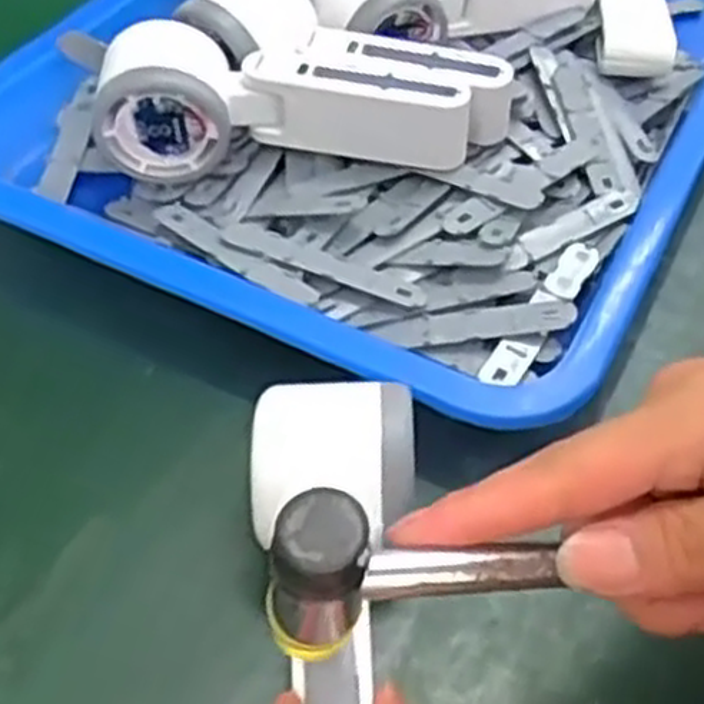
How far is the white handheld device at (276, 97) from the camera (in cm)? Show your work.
Opposite edges: (97, 75), (463, 159)
Actual size ≈ 17.3 cm
Size in pixels = sqrt((463 - 97)^2 + (159 - 75)^2) = 376 px
Focal length ≈ 1000 px
Distance from the camera = focal length * actual size / size in pixels = 1000 * 17.3 / 376 = 46.0 cm
